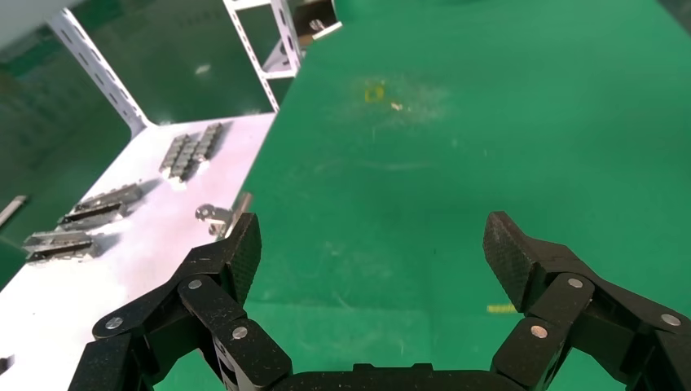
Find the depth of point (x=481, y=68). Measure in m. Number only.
0.556
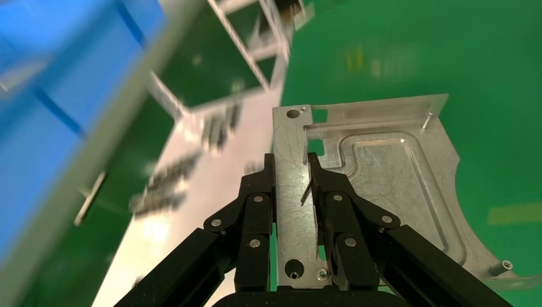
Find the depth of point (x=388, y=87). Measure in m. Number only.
0.455
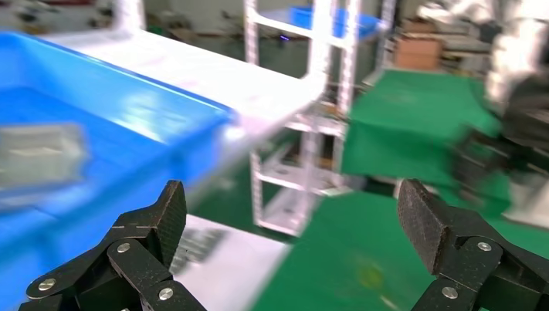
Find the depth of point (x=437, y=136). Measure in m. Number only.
1.332
